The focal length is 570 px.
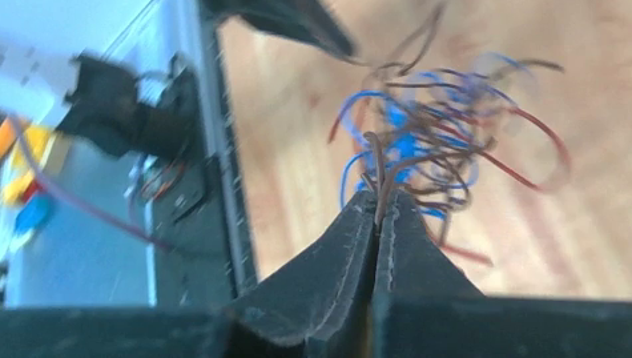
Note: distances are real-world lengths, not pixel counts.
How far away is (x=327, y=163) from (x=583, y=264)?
0.835ft

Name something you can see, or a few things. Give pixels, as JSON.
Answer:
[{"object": "knot", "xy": [439, 121]}]

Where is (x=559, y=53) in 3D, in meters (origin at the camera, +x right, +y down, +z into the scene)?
(0.173, -0.089, 0.383)

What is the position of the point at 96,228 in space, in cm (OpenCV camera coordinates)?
(-28.9, 6.4, 81.9)

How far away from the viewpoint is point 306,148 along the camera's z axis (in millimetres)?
556

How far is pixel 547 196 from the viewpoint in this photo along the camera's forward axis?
36.5cm

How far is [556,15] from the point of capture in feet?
1.283

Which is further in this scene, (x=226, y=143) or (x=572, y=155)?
(x=226, y=143)

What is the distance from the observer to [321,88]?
1.847 ft

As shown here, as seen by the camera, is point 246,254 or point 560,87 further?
point 246,254

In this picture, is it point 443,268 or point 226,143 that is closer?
point 443,268

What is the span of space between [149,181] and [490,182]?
0.470m

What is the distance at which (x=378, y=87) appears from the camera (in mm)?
505

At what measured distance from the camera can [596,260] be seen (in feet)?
1.091

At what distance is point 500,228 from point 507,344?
37.4 centimetres

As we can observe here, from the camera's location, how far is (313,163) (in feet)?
1.784

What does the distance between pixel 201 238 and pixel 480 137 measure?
338 mm

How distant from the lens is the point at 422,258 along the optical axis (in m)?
0.095
